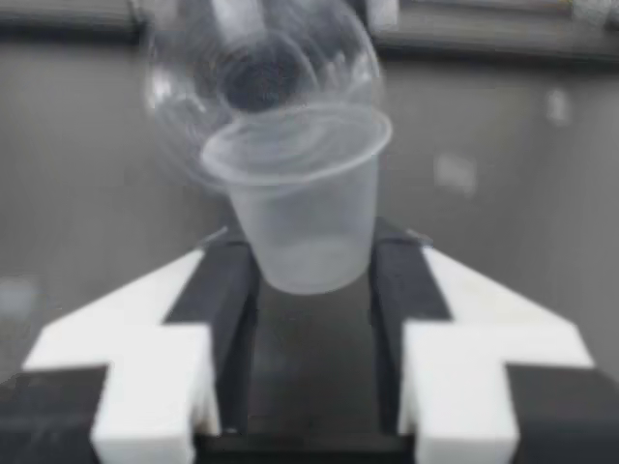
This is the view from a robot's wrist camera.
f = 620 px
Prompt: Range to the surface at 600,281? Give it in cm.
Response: 35.7 centimetres

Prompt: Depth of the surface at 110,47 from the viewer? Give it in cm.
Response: 55.0 centimetres

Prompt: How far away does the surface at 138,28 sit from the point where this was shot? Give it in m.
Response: 0.572 metres

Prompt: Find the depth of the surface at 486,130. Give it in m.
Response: 0.493 metres

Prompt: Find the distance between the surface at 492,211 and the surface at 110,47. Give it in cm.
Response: 36.5 centimetres

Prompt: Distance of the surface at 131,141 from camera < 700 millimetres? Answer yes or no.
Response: Yes

